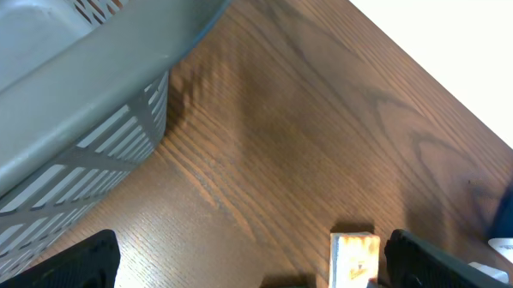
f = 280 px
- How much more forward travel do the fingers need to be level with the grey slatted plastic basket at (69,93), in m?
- 0.008 metres
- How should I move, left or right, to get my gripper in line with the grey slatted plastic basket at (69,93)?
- left
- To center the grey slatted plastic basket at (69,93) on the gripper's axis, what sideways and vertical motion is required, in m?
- left by 0.051 metres / up by 0.051 metres
